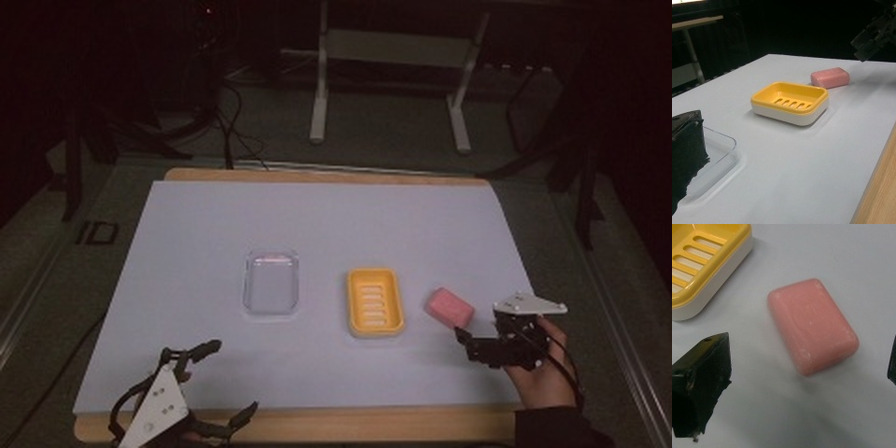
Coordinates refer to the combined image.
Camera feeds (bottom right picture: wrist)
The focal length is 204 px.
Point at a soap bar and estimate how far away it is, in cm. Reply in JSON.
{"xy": [811, 326], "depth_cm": 16.2}
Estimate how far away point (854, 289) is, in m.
0.221
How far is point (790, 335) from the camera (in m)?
0.161
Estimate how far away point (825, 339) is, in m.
0.157
